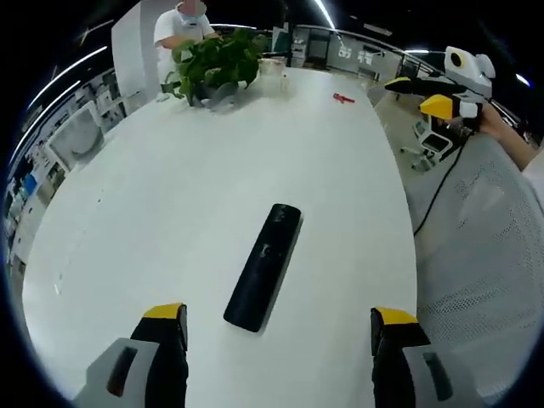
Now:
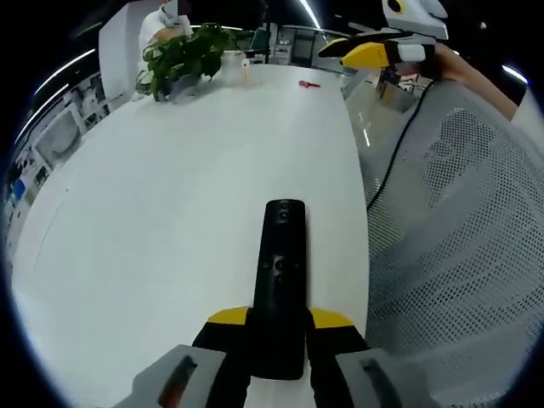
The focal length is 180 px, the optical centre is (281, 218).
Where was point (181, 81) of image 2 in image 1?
[222, 89]
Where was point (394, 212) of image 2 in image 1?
[433, 244]
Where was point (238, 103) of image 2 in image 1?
[286, 119]
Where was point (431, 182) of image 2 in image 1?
[461, 224]
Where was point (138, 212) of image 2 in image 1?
[221, 245]
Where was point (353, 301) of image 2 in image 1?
[407, 312]
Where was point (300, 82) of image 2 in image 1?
[335, 96]
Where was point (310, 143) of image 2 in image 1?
[367, 175]
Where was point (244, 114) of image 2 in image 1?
[299, 135]
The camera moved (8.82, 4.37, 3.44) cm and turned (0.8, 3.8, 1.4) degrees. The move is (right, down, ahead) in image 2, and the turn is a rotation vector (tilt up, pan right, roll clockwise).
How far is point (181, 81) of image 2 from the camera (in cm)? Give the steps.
In image 1: (222, 89)
Lens distortion: too large to triangulate
Depth ~ 33.6 cm
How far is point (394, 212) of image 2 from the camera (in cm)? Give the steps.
In image 1: (433, 244)
Lens distortion: too large to triangulate
Depth ~ 17.9 cm
